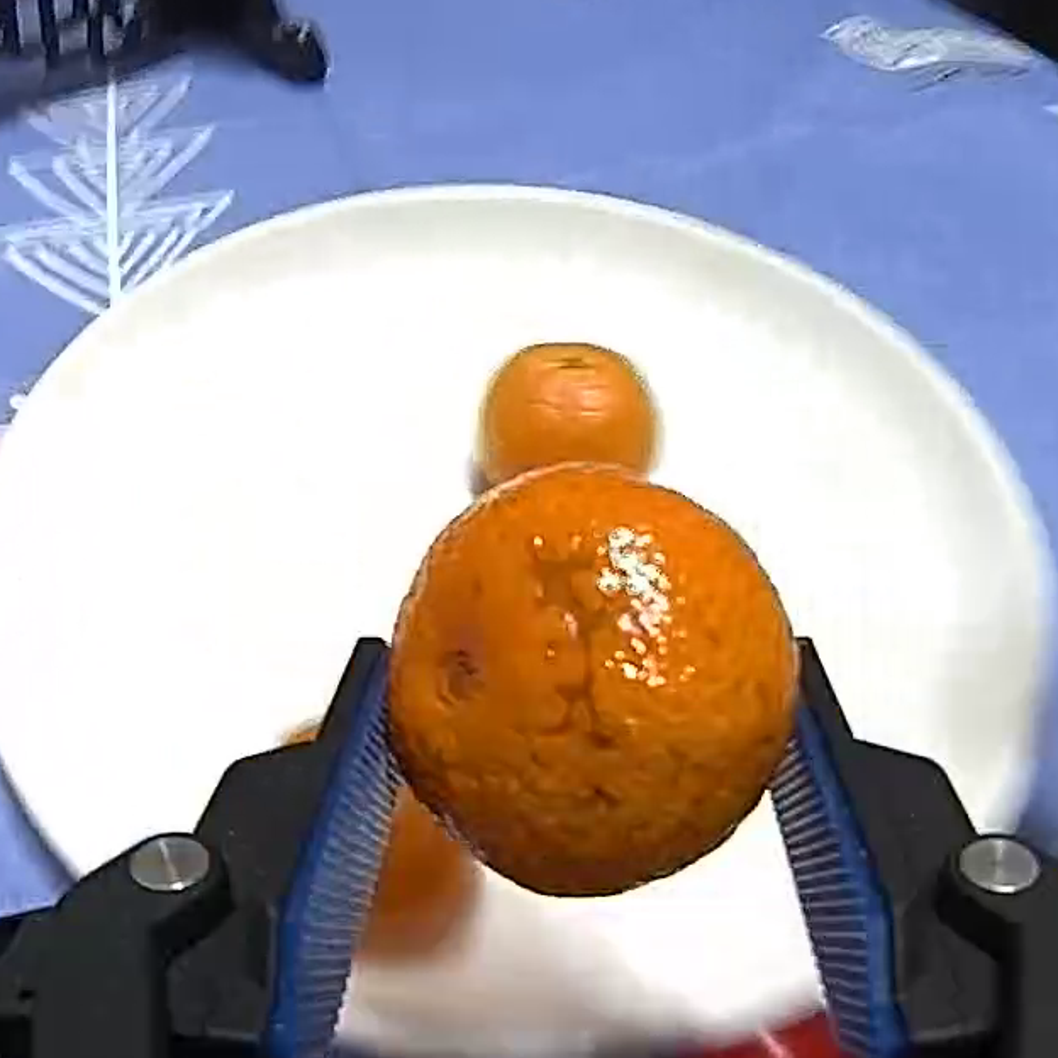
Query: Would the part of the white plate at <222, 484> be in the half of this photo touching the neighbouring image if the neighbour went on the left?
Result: yes
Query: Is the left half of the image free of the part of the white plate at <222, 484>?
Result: no
